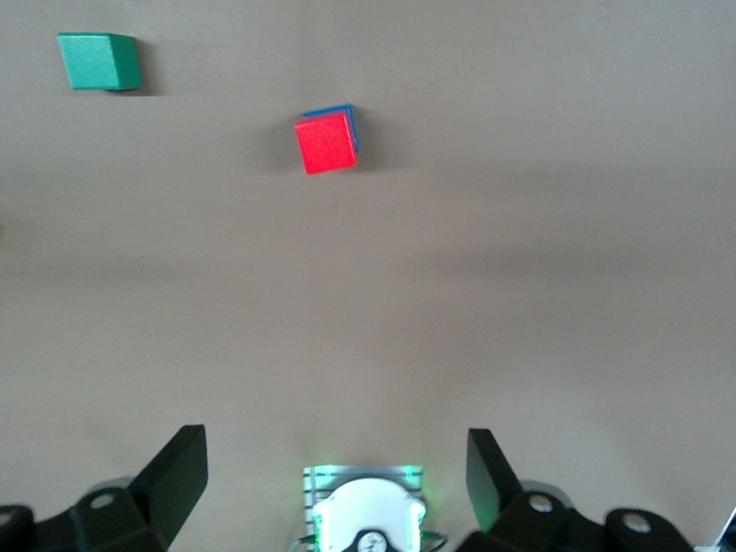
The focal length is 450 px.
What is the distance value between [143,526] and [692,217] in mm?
662

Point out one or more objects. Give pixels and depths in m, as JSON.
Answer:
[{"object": "red block", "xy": [326, 143], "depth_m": 0.428}, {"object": "blue block", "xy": [343, 109], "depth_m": 0.459}]

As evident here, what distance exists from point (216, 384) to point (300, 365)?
0.13 meters

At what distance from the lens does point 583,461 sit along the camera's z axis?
73.0 cm

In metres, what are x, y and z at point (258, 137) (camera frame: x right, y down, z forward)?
(-0.129, -0.160, 0.507)

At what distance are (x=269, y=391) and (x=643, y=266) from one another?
1.794ft

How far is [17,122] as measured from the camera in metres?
0.49

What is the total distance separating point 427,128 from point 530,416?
46.4 cm

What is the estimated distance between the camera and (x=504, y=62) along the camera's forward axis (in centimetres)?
48.0

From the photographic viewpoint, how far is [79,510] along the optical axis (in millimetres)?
103

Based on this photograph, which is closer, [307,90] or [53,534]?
[53,534]

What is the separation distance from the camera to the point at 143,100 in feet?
1.60

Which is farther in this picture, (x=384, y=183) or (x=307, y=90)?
(x=384, y=183)

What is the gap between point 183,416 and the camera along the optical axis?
67.1cm

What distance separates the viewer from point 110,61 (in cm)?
42.6

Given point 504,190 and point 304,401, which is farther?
point 304,401

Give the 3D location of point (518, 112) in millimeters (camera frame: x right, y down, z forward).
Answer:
(167, -188, 502)

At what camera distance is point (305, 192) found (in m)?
0.54
